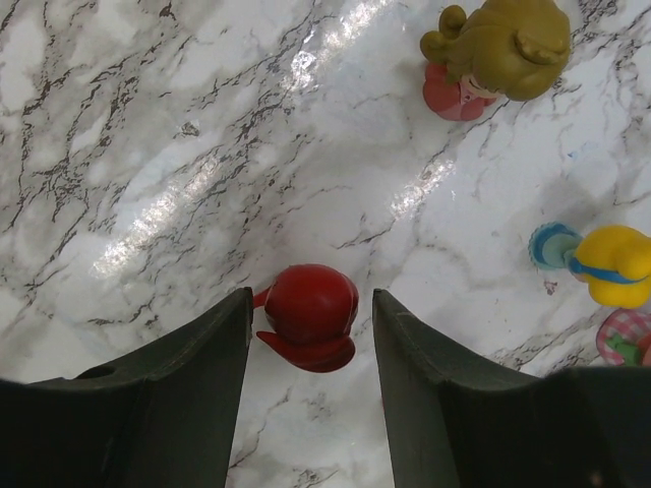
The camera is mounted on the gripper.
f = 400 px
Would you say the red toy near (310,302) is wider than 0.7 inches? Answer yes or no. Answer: Yes.
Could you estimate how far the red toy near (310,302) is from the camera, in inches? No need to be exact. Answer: 5 inches.
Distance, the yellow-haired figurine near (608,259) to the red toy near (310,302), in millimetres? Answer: 114 millimetres.
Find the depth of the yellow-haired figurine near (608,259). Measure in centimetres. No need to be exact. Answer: 15 centimetres.
